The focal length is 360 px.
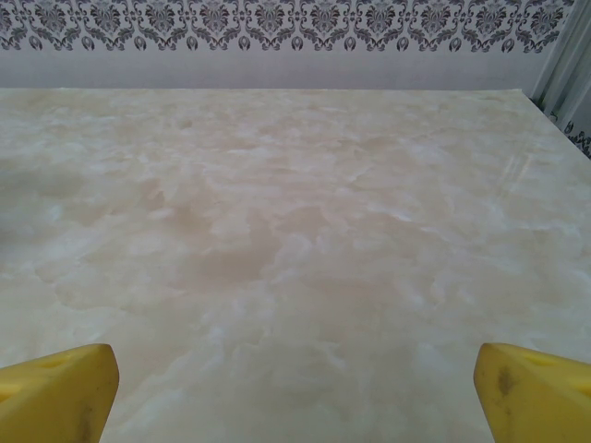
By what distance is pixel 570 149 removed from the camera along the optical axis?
1.080 ft

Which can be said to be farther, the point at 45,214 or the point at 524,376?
the point at 45,214

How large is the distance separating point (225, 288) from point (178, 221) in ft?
0.237

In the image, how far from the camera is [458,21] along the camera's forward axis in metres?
0.391

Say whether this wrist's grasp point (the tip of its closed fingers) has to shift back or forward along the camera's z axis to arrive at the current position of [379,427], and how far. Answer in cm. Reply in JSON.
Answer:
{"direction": "forward", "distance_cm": 7.1}

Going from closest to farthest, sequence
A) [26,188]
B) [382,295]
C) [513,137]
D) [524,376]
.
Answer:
[524,376]
[382,295]
[26,188]
[513,137]

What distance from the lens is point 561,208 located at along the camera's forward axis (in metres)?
0.272

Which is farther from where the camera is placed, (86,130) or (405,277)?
(86,130)

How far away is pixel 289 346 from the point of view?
0.192m

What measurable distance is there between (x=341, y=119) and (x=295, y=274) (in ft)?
0.661

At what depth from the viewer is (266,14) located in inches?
15.31

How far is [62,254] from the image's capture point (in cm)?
23.7

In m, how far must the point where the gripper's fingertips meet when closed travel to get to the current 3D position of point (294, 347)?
0.103

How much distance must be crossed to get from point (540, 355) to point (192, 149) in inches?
11.92

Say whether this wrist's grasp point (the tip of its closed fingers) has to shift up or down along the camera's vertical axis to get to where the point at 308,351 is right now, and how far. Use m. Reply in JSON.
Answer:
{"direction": "down", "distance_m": 0.031}

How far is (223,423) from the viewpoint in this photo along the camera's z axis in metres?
0.165

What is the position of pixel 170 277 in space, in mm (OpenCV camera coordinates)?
(-78, 32, 224)

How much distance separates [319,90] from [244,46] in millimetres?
99

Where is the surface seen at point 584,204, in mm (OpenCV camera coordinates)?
(221, -16, 275)

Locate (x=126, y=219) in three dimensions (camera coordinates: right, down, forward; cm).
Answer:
(-12.2, -0.5, 26.1)

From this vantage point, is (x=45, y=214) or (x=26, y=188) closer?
(x=45, y=214)

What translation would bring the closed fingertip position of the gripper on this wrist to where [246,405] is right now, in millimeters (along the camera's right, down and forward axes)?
(-24, 50, 77)

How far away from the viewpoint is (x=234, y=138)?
0.340 metres

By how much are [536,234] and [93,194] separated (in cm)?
32.9

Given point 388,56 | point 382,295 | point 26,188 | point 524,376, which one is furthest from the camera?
point 388,56

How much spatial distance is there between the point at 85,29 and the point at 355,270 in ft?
1.326

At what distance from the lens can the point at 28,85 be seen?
0.438 m
